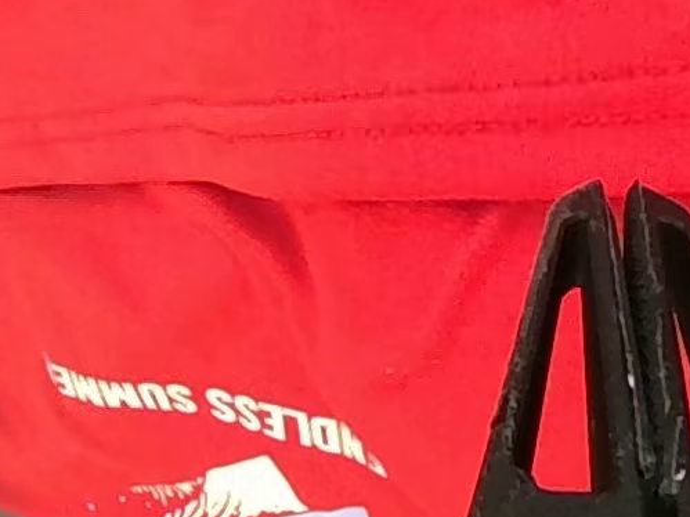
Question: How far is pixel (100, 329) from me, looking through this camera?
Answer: about 26.9 cm

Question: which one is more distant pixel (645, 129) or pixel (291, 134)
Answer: pixel (291, 134)

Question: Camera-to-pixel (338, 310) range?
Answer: about 20.5 cm

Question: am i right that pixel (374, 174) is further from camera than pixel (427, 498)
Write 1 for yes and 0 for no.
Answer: 0

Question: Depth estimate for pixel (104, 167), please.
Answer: about 23.2 cm

